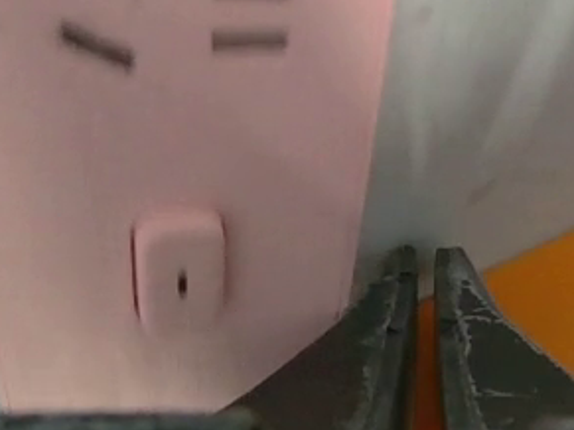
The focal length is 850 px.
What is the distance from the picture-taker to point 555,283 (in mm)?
145

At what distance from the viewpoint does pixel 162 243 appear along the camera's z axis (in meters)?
0.098

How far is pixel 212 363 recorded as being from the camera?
0.112 meters

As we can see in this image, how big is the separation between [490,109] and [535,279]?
0.114ft

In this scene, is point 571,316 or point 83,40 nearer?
point 83,40

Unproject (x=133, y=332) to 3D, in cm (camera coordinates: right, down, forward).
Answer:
(-1.8, 1.4, 10.6)

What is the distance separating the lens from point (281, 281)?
0.347 feet

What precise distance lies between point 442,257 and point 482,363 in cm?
4.5

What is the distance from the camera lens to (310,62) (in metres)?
0.087

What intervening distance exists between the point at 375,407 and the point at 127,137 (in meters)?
0.036

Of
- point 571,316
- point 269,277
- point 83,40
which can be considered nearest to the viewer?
point 83,40

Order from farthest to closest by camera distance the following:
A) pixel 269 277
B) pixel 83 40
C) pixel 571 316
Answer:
pixel 571 316 → pixel 269 277 → pixel 83 40

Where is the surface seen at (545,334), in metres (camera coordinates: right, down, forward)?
(0.043, 0.020, 0.139)

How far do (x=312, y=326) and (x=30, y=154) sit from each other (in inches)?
1.68

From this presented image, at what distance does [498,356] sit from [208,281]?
35mm

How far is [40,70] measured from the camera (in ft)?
0.268

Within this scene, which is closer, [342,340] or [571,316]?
[342,340]

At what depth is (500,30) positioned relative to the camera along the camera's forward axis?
0.401ft

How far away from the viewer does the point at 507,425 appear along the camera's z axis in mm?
74

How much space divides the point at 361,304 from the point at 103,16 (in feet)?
0.168

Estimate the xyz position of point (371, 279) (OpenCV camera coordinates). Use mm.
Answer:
(15, 11, 147)

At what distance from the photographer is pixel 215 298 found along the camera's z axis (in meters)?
0.105
